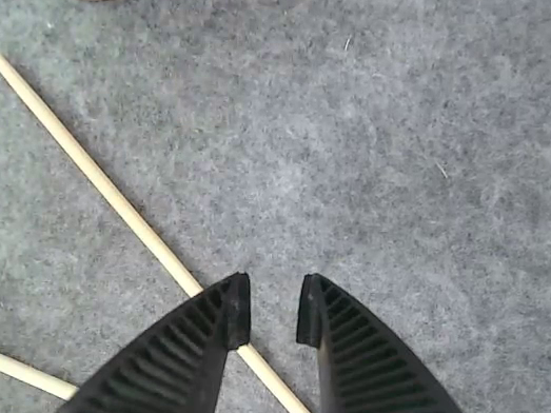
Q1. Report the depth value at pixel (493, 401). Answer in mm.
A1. 169 mm

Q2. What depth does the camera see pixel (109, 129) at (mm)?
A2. 185 mm

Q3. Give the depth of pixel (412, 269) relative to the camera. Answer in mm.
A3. 172 mm

